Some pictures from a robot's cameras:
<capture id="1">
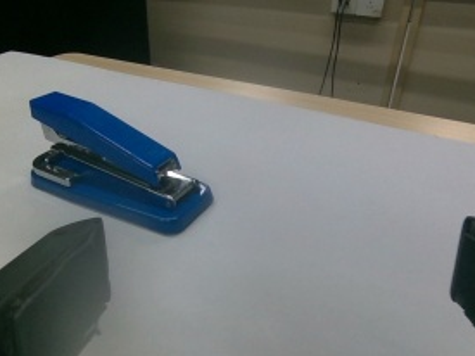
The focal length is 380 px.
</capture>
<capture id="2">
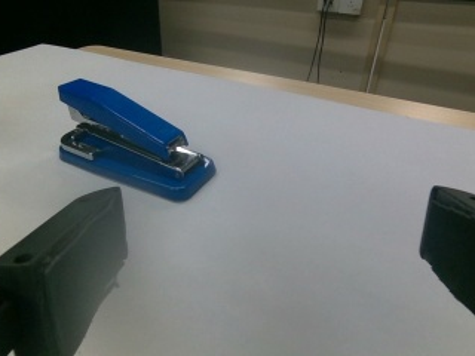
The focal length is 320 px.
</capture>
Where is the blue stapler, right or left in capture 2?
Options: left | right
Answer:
left
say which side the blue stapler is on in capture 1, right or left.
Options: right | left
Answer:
left
